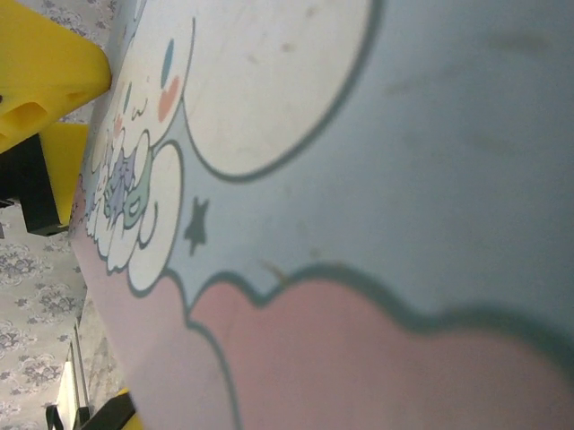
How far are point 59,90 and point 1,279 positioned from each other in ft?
1.793

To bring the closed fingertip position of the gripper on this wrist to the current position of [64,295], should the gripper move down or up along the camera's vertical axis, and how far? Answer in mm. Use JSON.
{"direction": "down", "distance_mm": 92}

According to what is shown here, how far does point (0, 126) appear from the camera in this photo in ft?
0.334

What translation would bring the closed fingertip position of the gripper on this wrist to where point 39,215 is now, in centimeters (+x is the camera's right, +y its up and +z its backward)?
(-12.9, 3.5, -8.5)

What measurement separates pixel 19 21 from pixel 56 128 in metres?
0.097

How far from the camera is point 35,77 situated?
97 mm

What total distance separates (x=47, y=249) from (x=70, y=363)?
0.584ft

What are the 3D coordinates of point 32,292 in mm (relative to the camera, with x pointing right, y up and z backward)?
(-389, -117, -527)

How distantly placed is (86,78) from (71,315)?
1.885 feet

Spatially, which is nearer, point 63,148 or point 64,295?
point 63,148

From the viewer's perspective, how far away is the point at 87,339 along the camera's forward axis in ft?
1.513

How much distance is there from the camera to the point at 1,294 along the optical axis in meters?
0.506

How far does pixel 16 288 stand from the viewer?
1.689 feet

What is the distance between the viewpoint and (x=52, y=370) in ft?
1.836

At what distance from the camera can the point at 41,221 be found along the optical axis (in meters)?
0.178

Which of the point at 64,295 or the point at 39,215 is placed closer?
the point at 39,215

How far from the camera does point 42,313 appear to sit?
539 millimetres

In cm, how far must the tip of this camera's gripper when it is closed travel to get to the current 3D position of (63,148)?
16.6

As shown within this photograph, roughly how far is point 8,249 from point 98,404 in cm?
29.6

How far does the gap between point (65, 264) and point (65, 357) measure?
0.158m

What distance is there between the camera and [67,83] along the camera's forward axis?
0.340 ft

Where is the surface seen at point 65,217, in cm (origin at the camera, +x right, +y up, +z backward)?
(-11.6, -0.1, -18.1)

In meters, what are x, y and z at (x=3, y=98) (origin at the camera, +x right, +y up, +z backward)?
(-0.076, 0.031, -0.092)
